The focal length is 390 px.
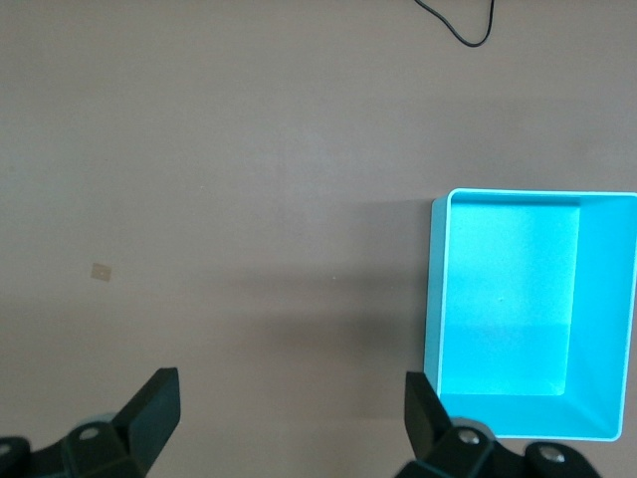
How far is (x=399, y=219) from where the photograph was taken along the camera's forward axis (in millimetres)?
577

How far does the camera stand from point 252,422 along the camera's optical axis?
0.598 metres

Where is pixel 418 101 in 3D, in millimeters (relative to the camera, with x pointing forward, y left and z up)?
(566, -144, 206)

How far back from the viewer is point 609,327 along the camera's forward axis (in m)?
0.509

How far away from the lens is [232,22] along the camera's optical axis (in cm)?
56.0

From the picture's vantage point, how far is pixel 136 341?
0.591m

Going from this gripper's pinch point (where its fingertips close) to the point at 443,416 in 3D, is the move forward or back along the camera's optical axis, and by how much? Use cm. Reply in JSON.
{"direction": "back", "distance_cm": 4.8}

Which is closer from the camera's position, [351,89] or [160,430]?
[160,430]

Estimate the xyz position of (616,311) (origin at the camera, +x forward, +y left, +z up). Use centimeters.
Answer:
(49.9, -38.7, -9.2)

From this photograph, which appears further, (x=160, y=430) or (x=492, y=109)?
(x=492, y=109)

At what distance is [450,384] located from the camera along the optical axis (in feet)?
1.935

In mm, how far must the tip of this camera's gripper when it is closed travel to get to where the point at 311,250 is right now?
419

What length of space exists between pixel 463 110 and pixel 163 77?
446mm

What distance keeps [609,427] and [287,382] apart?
440mm

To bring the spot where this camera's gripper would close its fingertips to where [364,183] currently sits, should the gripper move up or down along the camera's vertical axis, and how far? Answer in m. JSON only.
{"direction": "up", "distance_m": 0.144}

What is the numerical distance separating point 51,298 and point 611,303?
31.80 inches

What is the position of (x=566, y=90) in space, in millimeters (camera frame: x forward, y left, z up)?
(564, -363, 223)

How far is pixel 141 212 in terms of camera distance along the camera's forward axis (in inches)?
22.79

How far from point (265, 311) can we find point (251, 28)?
1.376 ft

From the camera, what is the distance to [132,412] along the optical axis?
0.117m

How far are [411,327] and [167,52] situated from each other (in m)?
0.548

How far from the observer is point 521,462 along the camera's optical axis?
0.100 m

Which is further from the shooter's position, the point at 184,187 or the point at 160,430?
the point at 184,187

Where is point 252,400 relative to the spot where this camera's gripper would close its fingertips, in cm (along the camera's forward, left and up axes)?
(43.2, 9.6, -18.9)

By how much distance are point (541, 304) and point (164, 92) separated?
65.1 centimetres
